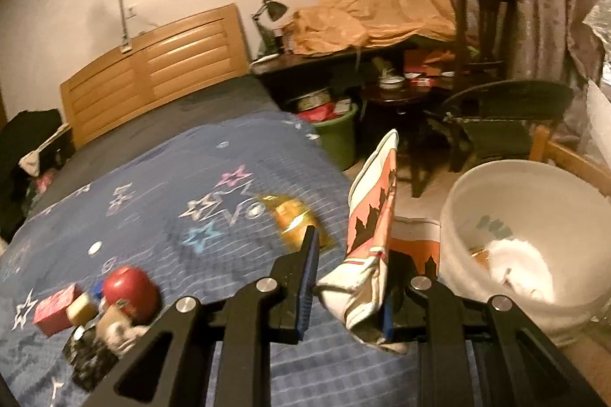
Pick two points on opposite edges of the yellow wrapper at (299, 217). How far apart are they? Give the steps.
Real size ≈ 4.7 cm
Edges: (278, 229), (312, 210)
Size in the image = √((312 − 278)² + (229 − 210)²) = 39 px
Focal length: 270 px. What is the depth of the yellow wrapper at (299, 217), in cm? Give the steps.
Depth = focal length × real size / size in the image = 270 × 4.7 / 39 = 32.5 cm
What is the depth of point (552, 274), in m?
0.320
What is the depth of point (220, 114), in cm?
99.4
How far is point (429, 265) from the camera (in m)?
0.122
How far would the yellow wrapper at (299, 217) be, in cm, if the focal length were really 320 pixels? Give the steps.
Depth = focal length × real size / size in the image = 320 × 4.7 / 39 = 38.6 cm
